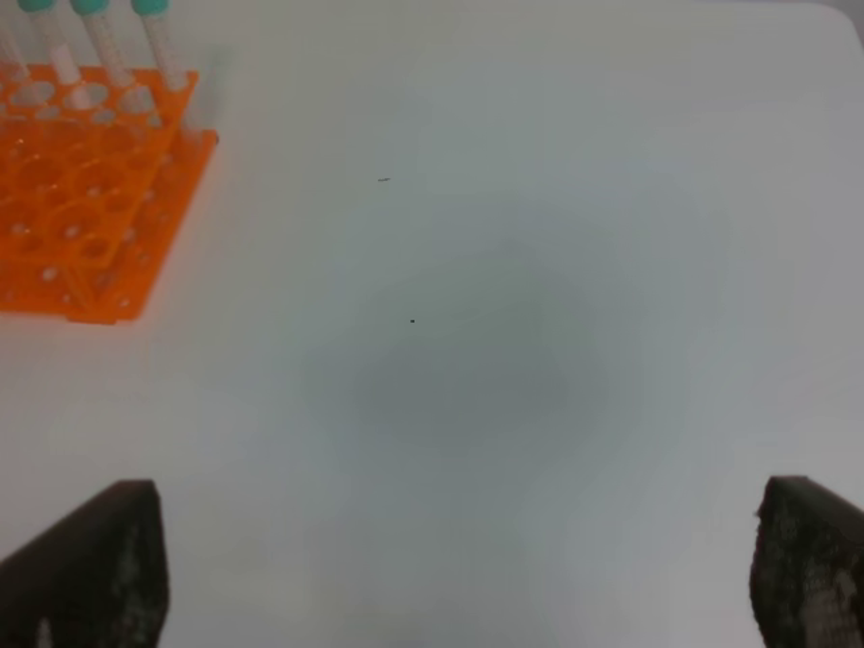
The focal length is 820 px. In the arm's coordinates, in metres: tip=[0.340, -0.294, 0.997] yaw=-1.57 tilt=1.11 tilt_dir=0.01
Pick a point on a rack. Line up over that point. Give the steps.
Rack: pixel (81, 176)
Going straight down, the gripper lands: below the picture
Offset right in the picture ≈ -0.184 m
Offset up in the picture ≈ 0.300 m
Picture right, in the arm's axes = (cos(yaw), sin(yaw)) = (cos(-1.57), sin(-1.57)) = (0.001, -1.000)
Picture up, in the arm's axes = (-sin(yaw), cos(yaw)) = (1.000, 0.001)
Move = offset right × picture right + offset up × picture up = -0.184 × (0.001, -1.000) + 0.300 × (1.000, 0.001) = (0.300, 0.184) m
Goal = tip + move = (0.340, -0.294) + (0.300, 0.184) = (0.640, -0.110) m
Length of the move = √(0.300² + 0.184²) = 0.352 m
Lined up before moving (within 0.02 m)? 0.352 ≥ 0.02, so no
